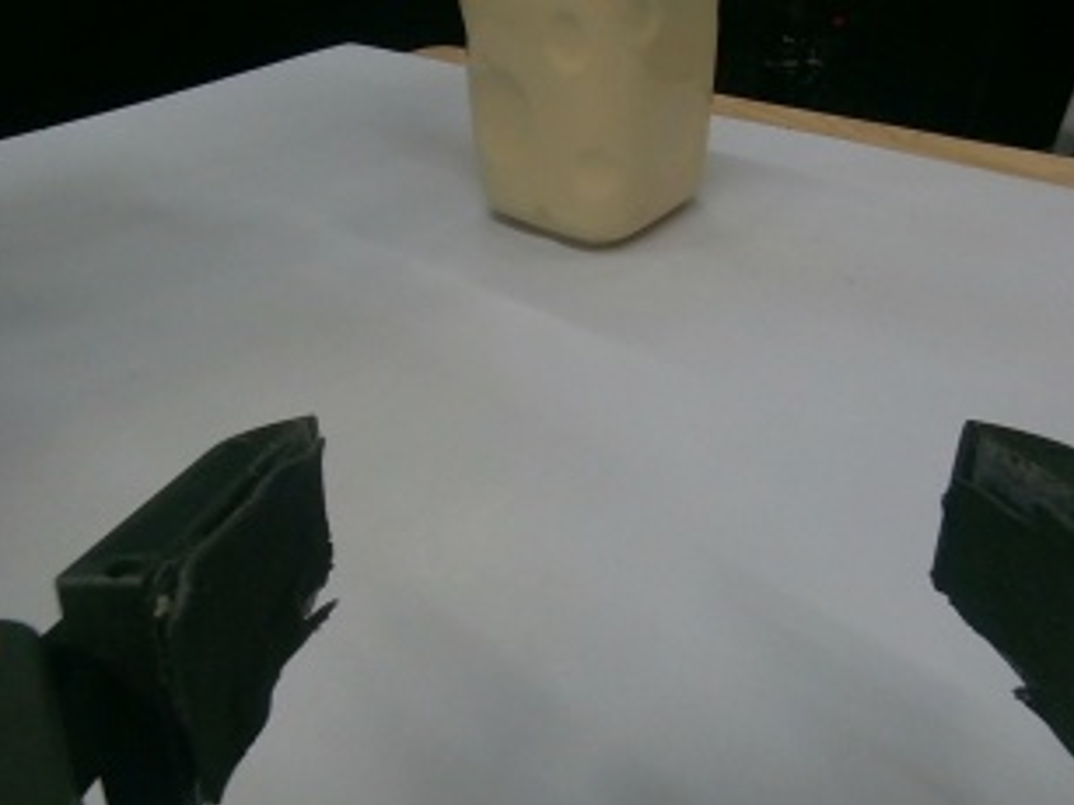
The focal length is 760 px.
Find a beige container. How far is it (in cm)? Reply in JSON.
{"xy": [589, 68], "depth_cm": 26.9}
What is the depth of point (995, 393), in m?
0.235
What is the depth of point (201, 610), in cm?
6.5
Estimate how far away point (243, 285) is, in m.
0.315
